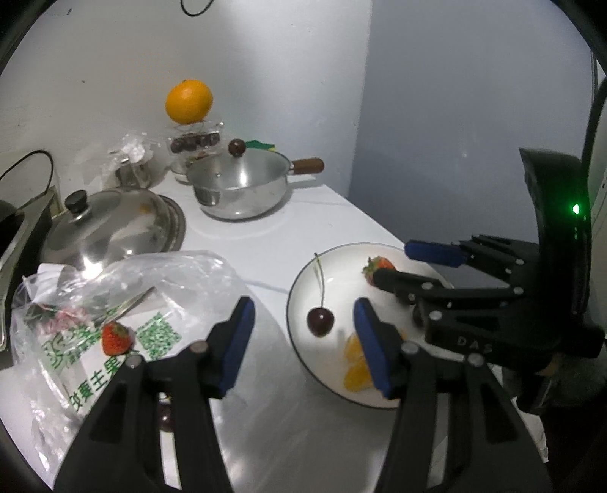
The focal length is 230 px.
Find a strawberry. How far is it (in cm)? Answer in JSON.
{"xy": [117, 341], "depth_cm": 15.7}
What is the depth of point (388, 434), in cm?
13.8
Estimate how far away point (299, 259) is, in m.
0.294
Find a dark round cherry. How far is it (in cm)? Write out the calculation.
Pixel: (321, 319)
Edges: (307, 322), (334, 322)
Size in the image = 334 - 307 = 27 px
Physical size ~ 2.4 cm
Distance from the camera = focal length * physical size / size in the image = 230 * 2.4 / 27 = 20.4 cm
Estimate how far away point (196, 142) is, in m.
0.393
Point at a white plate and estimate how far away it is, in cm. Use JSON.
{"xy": [321, 355], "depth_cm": 18.7}
